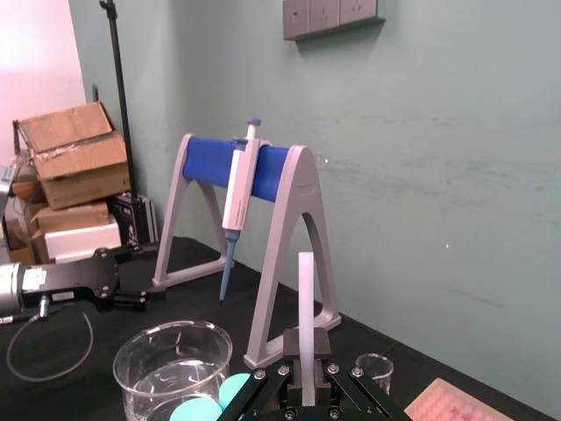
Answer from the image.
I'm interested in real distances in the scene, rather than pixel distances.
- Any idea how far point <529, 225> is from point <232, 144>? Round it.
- Roughly 50 centimeters.
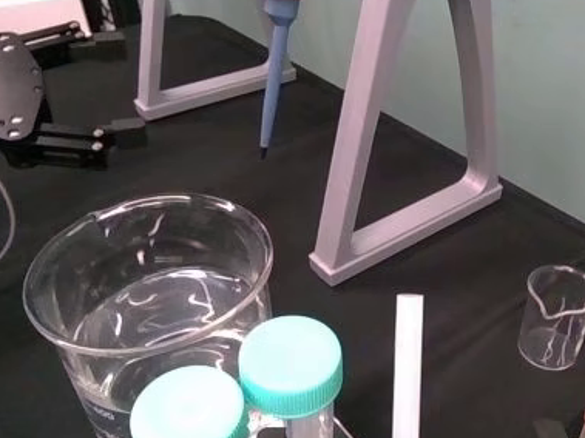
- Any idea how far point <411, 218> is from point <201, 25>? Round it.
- Roughly 48 centimeters.
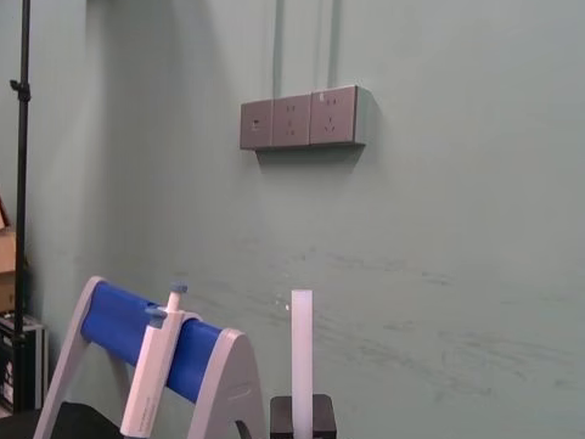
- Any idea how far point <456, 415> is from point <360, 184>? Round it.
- Roughly 37 centimeters.
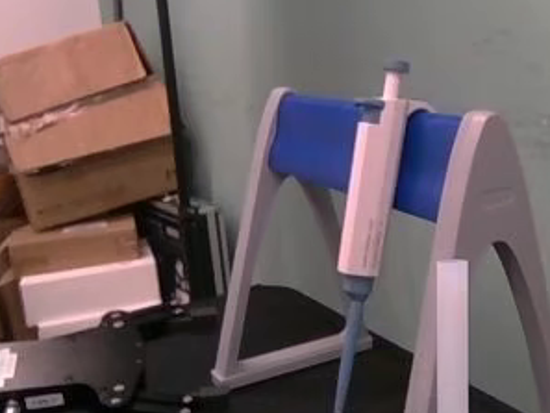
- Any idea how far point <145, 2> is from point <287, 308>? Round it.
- Roughly 157 centimeters.
